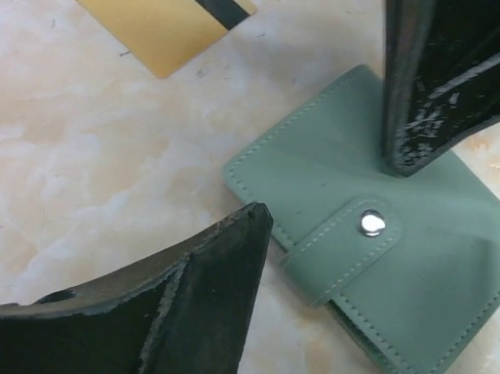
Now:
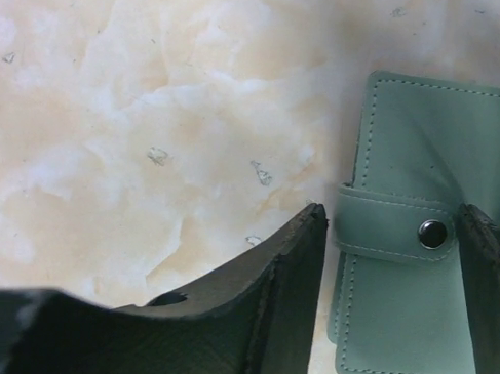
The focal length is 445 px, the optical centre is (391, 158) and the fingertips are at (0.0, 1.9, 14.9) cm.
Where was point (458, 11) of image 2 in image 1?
[245, 44]
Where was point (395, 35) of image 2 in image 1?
[211, 88]
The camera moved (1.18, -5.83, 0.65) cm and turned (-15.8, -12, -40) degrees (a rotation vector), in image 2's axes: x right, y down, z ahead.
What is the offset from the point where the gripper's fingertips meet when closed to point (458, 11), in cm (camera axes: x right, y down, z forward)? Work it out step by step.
Match in image 1: (245, 44)
Lens distortion: small
Without the rotation = (245, 44) rotated by (15.8, 12, 40) degrees = (485, -132)
Disparity in y = -132 - 11 = -143 px
Pixels from centre = -132 - 158 = -290 px
Depth = (focal length * move down - pixels from centre * move ahead) / disparity = (445 * (-5.83) - (-290) * 0.65) / (-143) = (-2594.35 - (-188.5)) / (-143) = -2405.85 / (-143) = 16.8 cm
Right of the camera = (x - centre x) * depth / focal length = (458 - 391) * 16.8 / 445 = 2.5 cm
Down from the camera = (y - centre y) * depth / focal length = (11 - 158) * 16.8 / 445 = -5.5 cm
From the fingertips = (right, down, depth) - fingertips = (2.5, -5.5, 16.8) - (0.0, 1.9, 14.9) = (2.5, -7.4, 1.9) cm
Between the fingers? no
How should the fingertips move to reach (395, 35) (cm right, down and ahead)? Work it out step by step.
Match in image 1: (211, 88)
Lens distortion: small
Without the rotation = (211, 88) rotated by (15.8, 12, 40) degrees = (426, -109)
Disparity in y = -109 - 35 = -144 px
Pixels from centre = -109 - 158 = -267 px
Depth = (focal length * move down - pixels from centre * move ahead) / disparity = (445 * (-5.83) - (-267) * 0.65) / (-144) = (-2594.35 - (-173.55)) / (-144) = -2420.8 / (-144) = 16.8 cm
Right of the camera = (x - centre x) * depth / focal length = (395 - 391) * 16.8 / 445 = 0.2 cm
Down from the camera = (y - centre y) * depth / focal length = (35 - 158) * 16.8 / 445 = -4.6 cm
From the fingertips = (right, down, depth) - fingertips = (0.2, -4.6, 16.8) - (0.0, 1.9, 14.9) = (0.2, -6.5, 1.9) cm
Between the fingers? no
